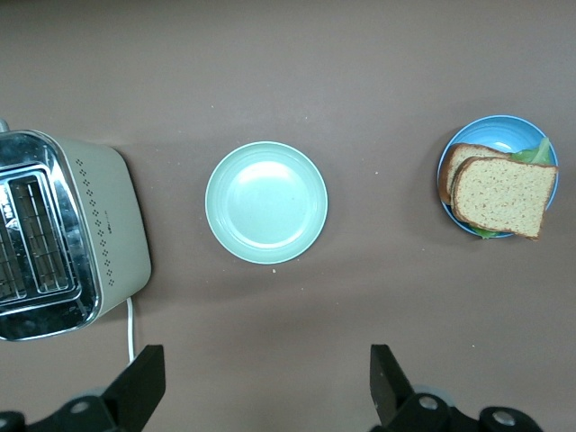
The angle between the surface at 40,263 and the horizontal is 48 deg.
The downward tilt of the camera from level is 85 deg.
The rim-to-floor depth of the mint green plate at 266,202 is 1.5 centimetres.
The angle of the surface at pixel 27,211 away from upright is 22 deg.
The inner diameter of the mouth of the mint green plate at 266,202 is 18.4 centimetres.
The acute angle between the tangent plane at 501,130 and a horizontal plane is 17 deg.
